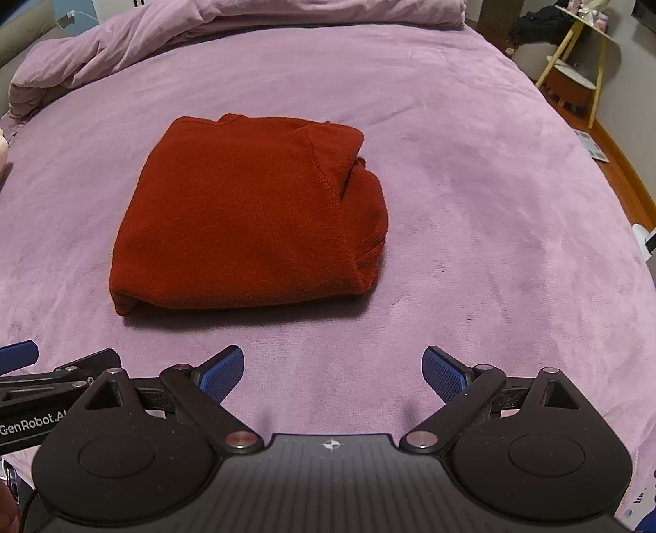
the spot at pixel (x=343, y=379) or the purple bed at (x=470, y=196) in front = spot at pixel (x=343, y=379)
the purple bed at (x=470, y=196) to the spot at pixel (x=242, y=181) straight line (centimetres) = 22.6
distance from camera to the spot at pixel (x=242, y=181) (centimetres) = 23.1
